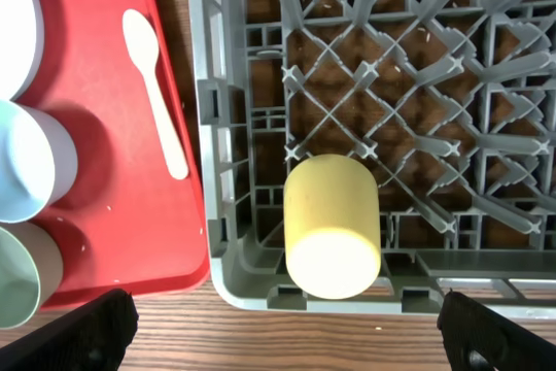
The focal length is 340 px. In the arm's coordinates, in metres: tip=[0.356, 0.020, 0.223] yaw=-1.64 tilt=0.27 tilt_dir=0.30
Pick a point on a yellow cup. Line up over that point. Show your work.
Yellow cup: at (331, 190)
Where the gripper would land: (304, 211)
Gap right in the image ≈ 0.016 m
Gap up in the image ≈ 0.012 m
Image right, in the arm's axes = (cos(yaw), sin(yaw)) = (cos(-1.64), sin(-1.64)) = (-0.069, -0.998)
Image up, in the arm's axes = (-sin(yaw), cos(yaw)) = (0.998, -0.069)
Move = gap right · image right + gap up · image up = 0.016 · (-0.069, -0.998) + 0.012 · (0.998, -0.069) = (0.011, -0.017) m
Target = tip + move = (0.356, 0.020) + (0.011, -0.017) = (0.367, 0.003) m
Length of the move = √(0.011² + (-0.017)²) = 0.02025 m
Lined up before the move (within 0.02 m)? 0.02025 ≥ 0.02, so no
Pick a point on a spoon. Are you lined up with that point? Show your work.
Spoon: at (140, 36)
Where the gripper would land: (304, 211)
Gap right in the image ≈ -0.159 m
Gap up in the image ≈ 0.131 m
Image right, in the arm's axes = (cos(yaw), sin(yaw)) = (cos(-1.64), sin(-1.64)) = (-0.069, -0.998)
Image up, in the arm's axes = (-sin(yaw), cos(yaw)) = (0.998, -0.069)
Move = gap right · image right + gap up · image up = -0.159 · (-0.069, -0.998) + 0.131 · (0.998, -0.069) = (0.142, 0.150) m
Target = tip + move = (0.356, 0.020) + (0.142, 0.150) = (0.498, 0.170) m
Length of the move = √(0.142² + 0.150²) = 0.207 m
Lined up (within 0.02 m)? 0.207 ≥ 0.02, so no
